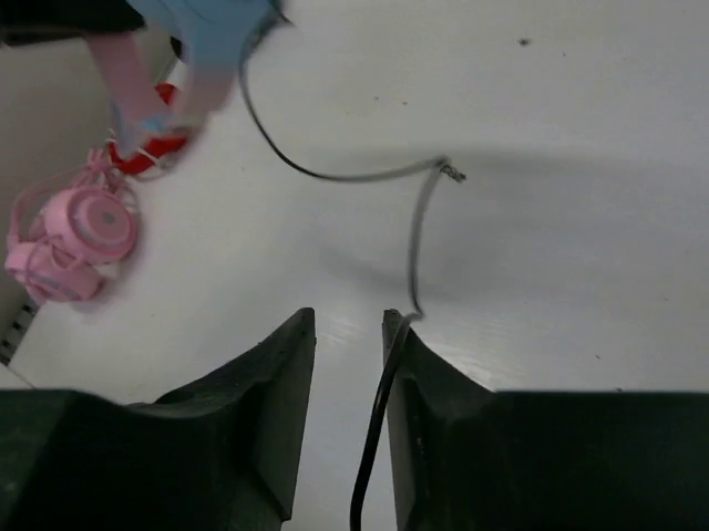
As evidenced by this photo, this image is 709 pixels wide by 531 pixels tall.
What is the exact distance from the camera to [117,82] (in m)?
0.28

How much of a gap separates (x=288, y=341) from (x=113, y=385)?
0.51 m

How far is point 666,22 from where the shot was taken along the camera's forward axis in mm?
394

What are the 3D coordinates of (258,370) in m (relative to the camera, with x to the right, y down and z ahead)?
(-0.022, 0.022, 0.090)

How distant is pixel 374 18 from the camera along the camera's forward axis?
0.56m

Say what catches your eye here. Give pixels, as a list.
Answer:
- cable (377, 431)

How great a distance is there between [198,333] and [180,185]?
0.755 ft

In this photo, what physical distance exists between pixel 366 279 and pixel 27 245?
0.42 m

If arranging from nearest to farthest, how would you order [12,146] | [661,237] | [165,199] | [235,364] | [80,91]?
[235,364] < [661,237] < [165,199] < [12,146] < [80,91]

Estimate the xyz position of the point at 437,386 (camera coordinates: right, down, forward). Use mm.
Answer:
(14, 23, 81)

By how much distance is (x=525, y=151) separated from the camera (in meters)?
0.41

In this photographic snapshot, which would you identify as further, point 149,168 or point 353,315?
point 149,168

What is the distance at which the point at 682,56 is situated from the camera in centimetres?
37.6

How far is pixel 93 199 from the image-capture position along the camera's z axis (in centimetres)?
54.3

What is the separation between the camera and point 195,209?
0.57 meters

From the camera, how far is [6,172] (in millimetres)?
643

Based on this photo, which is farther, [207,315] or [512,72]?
[207,315]

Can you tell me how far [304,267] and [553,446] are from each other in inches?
17.22
